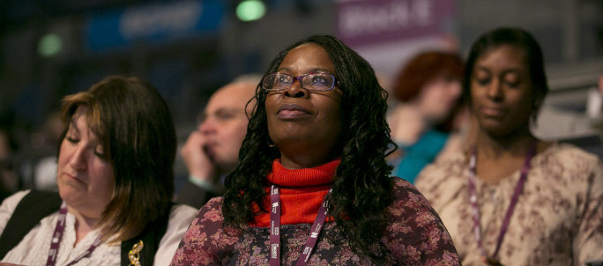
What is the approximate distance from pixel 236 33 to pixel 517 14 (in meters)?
4.68

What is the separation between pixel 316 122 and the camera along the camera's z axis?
428 centimetres

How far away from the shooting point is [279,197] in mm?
4325

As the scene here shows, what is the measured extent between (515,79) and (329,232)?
248 centimetres

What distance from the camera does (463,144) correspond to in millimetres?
8083

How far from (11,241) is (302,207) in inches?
70.7

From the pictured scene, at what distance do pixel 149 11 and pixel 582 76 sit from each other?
8067 millimetres

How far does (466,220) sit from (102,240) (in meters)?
1.68

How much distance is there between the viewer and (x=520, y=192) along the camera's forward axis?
635cm

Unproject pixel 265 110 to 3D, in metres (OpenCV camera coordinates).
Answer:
(-0.11, -0.07, 4.65)

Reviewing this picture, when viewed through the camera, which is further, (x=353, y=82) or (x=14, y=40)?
(x=14, y=40)

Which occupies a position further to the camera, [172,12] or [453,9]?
[172,12]

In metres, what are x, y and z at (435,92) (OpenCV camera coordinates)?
(0.80, -0.24, 9.08)

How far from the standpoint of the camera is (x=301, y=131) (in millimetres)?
4249

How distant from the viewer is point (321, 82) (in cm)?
434

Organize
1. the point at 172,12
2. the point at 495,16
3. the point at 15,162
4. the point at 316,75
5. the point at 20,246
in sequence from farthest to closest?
the point at 172,12 → the point at 495,16 → the point at 15,162 → the point at 20,246 → the point at 316,75

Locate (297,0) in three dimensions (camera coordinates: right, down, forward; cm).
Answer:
(-4, -140, 1601)

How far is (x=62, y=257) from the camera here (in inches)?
219

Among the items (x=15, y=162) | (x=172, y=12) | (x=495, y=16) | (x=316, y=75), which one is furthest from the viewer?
(x=172, y=12)

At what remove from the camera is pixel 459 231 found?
21.1 ft

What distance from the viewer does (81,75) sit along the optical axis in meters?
18.6

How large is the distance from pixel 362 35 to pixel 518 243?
334 inches

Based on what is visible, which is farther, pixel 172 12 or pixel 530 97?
pixel 172 12
